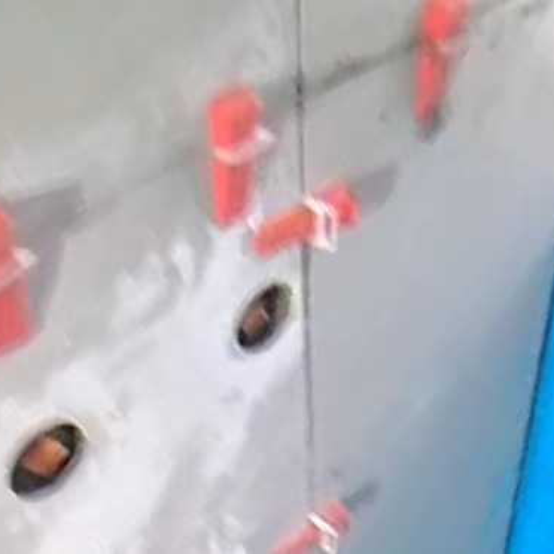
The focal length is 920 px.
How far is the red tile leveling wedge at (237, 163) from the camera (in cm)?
44.8
